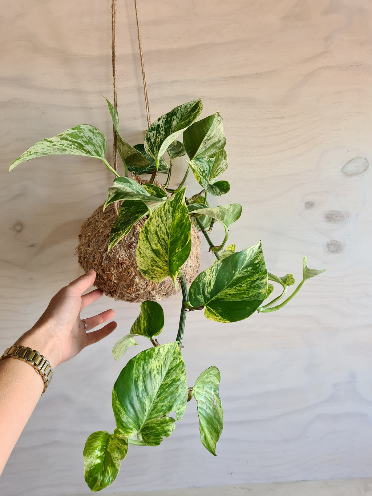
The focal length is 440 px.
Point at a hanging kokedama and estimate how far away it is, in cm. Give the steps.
Pixel: (165, 262)
Edge pixels: (159, 444), (171, 111)
Apparent span = √((171 - 159)² + (444 - 111)²) = 333 px
Actual span ≈ 48.4 cm
Distance from the camera = focal length × actual span / apparent span = 440 × 48.4 / 333 = 64.0 cm
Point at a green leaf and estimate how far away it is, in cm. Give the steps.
Pixel: (150, 392)
Edge pixels: (136, 433), (169, 343)
Apparent span = √((169 - 136)² + (433 - 343)²) = 96 px
Actual span ≈ 12.8 cm
Distance from the camera = focal length × actual span / apparent span = 440 × 12.8 / 96 = 58.7 cm
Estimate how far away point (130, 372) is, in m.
0.576
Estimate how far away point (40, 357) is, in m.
0.736
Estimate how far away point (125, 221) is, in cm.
63.5
